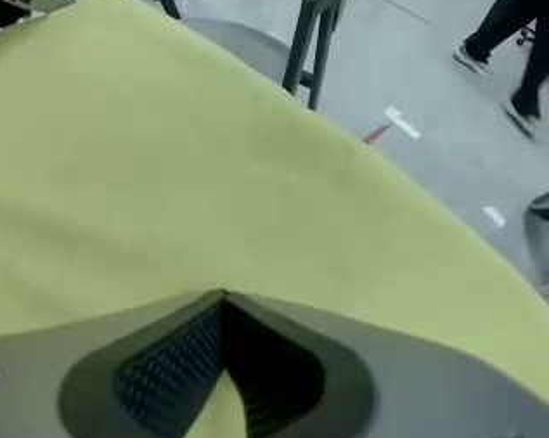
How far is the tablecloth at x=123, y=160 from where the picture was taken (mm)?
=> It's 130 millimeters away.
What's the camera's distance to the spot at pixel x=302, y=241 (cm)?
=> 13.3 centimeters or so.
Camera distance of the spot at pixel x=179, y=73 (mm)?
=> Approximately 158 millimeters.
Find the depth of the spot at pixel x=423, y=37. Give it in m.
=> Its depth is about 1.324 meters.
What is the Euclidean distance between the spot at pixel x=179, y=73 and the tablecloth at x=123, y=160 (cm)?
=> Around 7.9 centimeters.
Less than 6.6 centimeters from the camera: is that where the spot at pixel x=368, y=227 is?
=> no
